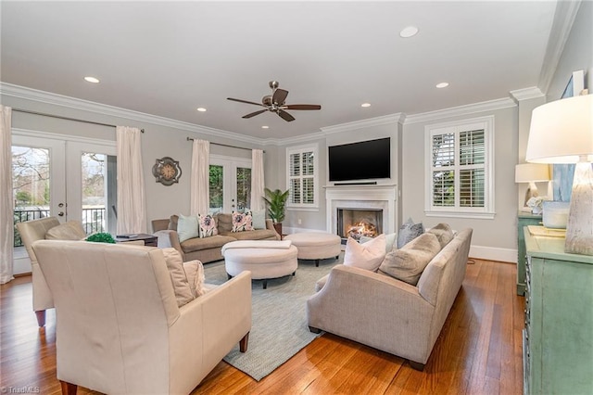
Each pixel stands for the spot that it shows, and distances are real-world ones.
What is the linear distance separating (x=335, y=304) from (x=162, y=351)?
1.27 meters

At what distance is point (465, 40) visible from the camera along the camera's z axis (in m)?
2.67

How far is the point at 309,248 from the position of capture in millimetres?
4262

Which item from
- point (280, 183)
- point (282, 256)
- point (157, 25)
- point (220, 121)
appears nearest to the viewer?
point (157, 25)

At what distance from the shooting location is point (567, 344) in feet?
4.11

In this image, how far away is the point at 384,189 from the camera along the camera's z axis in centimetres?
540

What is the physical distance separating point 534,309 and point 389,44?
250cm

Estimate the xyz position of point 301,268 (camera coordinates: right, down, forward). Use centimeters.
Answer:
(8, 109, 425)

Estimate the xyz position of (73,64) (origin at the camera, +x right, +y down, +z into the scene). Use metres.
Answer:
(-2.53, -1.51, 3.12)

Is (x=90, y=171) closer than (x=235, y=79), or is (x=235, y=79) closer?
(x=235, y=79)

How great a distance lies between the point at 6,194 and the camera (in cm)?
371

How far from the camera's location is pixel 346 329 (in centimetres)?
214

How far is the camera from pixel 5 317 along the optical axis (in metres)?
2.64

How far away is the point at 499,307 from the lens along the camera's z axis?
111 inches

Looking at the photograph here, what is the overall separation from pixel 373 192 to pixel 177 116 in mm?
4093

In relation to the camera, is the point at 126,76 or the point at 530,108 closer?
the point at 126,76

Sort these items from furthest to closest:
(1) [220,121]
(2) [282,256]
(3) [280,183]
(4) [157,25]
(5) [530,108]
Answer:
(3) [280,183], (1) [220,121], (5) [530,108], (2) [282,256], (4) [157,25]

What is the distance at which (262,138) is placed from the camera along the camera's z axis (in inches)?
288

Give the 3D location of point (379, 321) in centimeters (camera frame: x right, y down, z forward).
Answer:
(59, 89, 197)

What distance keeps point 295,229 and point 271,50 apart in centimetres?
514

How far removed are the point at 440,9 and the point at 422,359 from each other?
2.64 meters

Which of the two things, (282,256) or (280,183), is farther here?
(280,183)

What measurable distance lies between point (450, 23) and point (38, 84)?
198 inches
